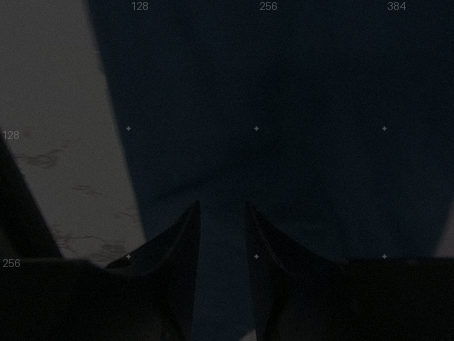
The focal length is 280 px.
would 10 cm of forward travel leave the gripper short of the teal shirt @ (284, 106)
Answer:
no
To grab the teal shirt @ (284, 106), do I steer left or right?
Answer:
From the hand's current position, the teal shirt @ (284, 106) is to the right.
